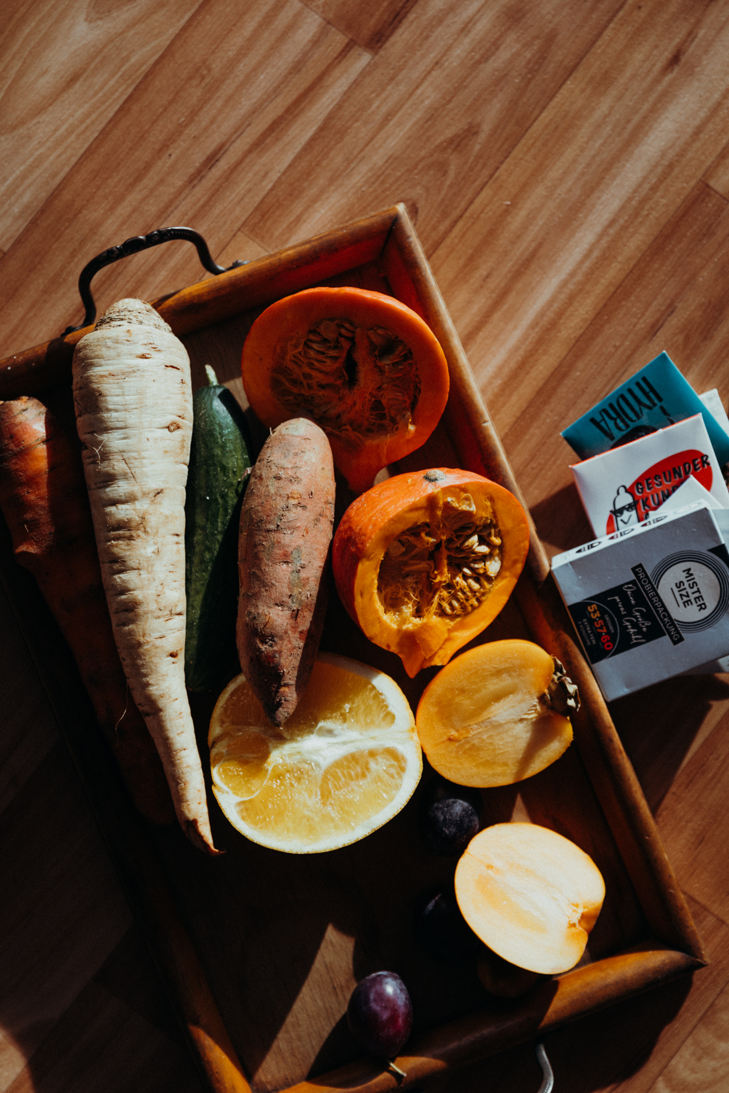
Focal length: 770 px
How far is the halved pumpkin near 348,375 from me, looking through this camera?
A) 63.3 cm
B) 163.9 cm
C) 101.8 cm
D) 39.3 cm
D) 39.3 cm
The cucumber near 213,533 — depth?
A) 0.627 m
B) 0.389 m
B) 0.389 m
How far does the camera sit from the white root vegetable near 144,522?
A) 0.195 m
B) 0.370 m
B) 0.370 m
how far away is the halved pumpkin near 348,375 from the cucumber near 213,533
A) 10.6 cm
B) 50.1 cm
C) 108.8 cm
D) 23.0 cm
A) 10.6 cm
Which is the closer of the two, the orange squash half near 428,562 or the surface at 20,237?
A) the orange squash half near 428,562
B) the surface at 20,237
A) the orange squash half near 428,562
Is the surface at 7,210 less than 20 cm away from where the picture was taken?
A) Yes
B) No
B) No
